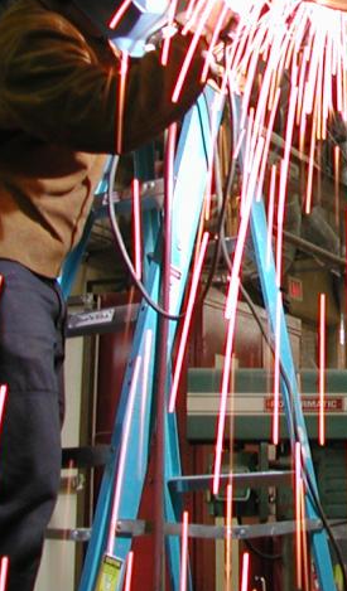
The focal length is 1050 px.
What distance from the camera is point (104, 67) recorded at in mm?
1787

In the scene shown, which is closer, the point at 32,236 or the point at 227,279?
the point at 32,236

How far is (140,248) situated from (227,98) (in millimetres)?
499

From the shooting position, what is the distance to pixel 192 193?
7.32 ft

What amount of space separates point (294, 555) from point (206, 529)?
3.69ft

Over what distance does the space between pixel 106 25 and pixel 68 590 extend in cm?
261

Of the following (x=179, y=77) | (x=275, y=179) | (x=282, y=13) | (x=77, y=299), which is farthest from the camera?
(x=275, y=179)

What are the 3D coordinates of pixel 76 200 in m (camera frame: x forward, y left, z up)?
(1.98, 0.18, 0.18)

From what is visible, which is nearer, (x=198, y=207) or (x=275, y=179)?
(x=198, y=207)

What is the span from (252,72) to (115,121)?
615 mm

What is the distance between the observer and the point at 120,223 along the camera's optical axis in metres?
2.56

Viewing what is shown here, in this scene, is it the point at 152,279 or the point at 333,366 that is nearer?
the point at 152,279

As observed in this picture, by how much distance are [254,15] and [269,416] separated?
1.75 metres

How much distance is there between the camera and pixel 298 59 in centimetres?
252

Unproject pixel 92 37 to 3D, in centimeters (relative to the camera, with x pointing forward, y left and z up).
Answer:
(203, 16, 51)

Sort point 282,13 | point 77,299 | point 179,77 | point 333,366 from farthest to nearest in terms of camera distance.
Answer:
point 333,366 → point 77,299 → point 282,13 → point 179,77

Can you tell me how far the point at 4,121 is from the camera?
5.96 ft

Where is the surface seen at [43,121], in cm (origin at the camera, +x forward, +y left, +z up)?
(172, 22, 29)

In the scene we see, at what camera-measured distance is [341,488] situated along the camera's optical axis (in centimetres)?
316

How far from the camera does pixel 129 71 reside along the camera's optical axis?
5.57 feet

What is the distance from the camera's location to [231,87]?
7.47 feet

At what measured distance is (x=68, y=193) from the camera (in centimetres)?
196

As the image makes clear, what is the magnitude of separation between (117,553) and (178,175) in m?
0.79
